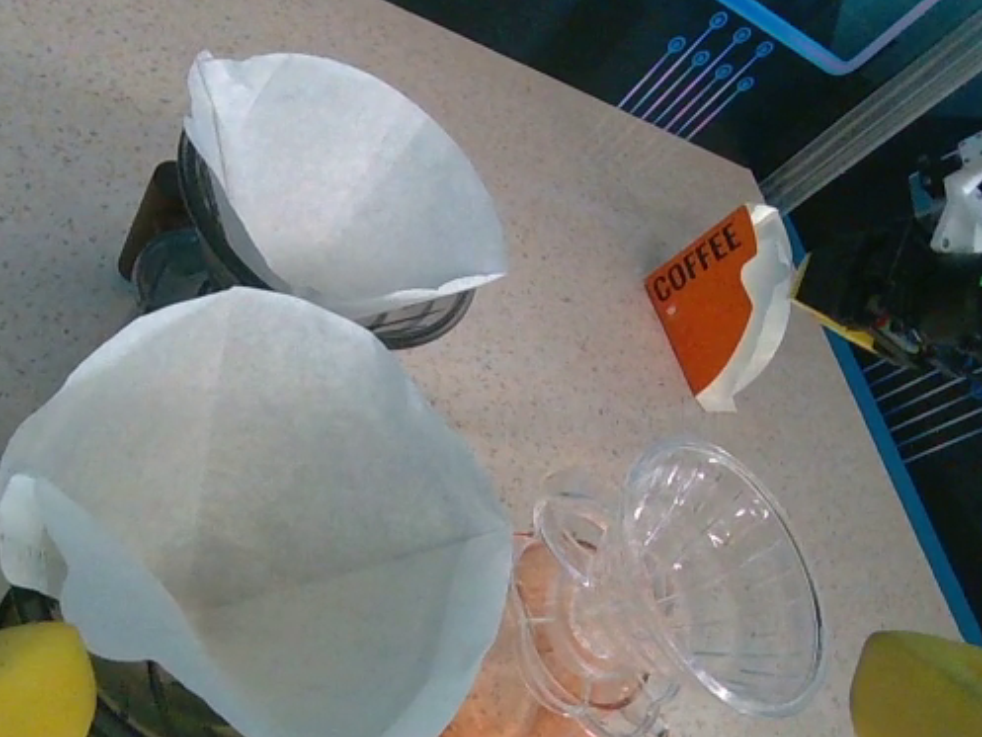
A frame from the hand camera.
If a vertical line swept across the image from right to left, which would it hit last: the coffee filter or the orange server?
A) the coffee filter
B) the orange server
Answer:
A) the coffee filter
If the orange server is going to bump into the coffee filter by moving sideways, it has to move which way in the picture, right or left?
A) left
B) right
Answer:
A) left
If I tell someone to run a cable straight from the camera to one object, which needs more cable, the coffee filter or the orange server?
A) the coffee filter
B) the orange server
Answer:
B) the orange server
